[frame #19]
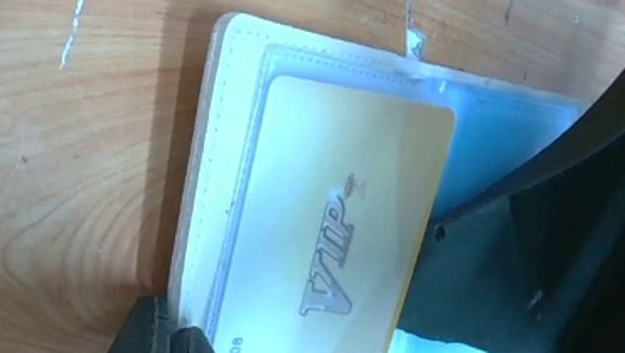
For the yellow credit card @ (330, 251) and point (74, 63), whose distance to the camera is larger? The yellow credit card @ (330, 251)
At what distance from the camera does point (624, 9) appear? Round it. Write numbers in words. Twenty-seven centimetres
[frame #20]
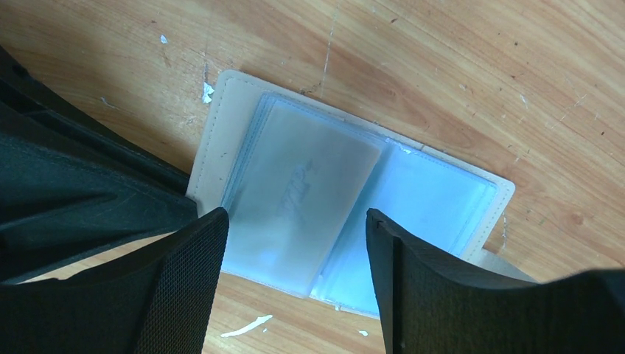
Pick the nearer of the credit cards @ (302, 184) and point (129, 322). Point (129, 322)
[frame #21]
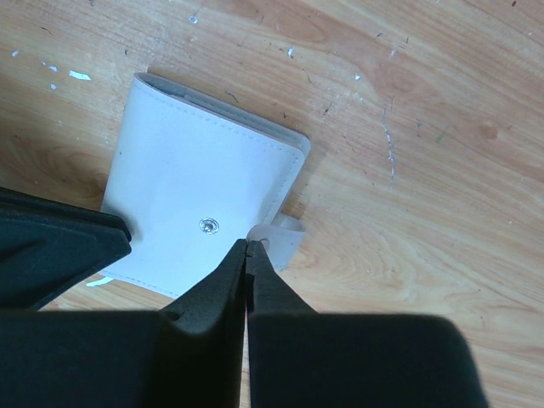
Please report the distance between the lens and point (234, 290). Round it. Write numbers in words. Nine centimetres
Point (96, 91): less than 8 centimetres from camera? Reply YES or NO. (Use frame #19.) NO
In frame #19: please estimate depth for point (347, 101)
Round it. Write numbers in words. Sixteen centimetres
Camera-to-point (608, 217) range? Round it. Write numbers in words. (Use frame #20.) Eighteen centimetres
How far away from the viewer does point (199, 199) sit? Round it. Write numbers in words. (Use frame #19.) Fourteen centimetres
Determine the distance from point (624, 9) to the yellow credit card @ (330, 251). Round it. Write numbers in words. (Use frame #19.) Sixteen centimetres
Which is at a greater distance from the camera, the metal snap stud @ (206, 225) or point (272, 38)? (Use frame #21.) The metal snap stud @ (206, 225)
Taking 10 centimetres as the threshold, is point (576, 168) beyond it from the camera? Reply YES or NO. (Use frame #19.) YES
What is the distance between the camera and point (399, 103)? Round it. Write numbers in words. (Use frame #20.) Fifteen centimetres
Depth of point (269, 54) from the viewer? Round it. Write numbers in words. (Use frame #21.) Fifteen centimetres
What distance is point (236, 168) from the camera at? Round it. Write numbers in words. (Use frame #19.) Fifteen centimetres
